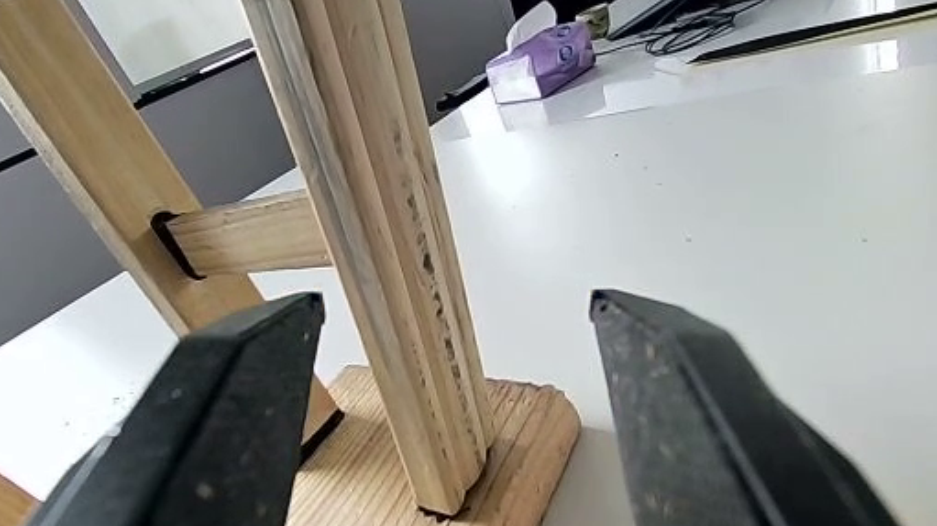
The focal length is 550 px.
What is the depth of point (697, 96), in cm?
51.7
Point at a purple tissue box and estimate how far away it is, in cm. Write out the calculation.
Location: (545, 63)
Endpoints: (492, 89), (591, 40)
Size in the image = sqrt((591 - 492)**2 + (89 - 40)**2) = 110 px
Physical size ~ 14.6 cm
Depth = focal length * physical size / size in the image = 550 * 14.6 / 110 = 73.0 cm
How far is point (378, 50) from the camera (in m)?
0.131
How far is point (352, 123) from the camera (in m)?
0.128
